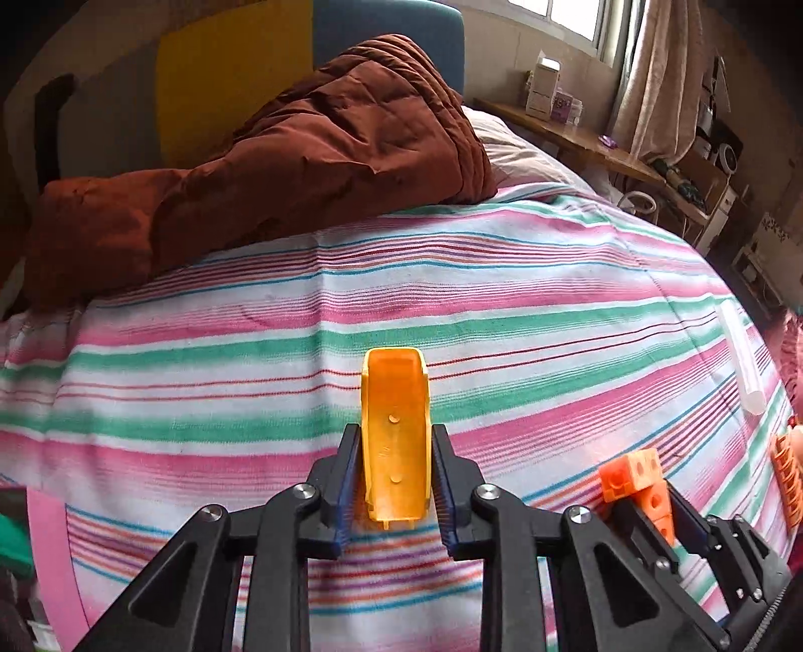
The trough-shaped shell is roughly 1.0 inches across.
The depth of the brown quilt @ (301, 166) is 7.1 inches.
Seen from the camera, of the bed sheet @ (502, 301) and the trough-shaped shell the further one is the bed sheet.
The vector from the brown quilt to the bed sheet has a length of 6.5 inches.
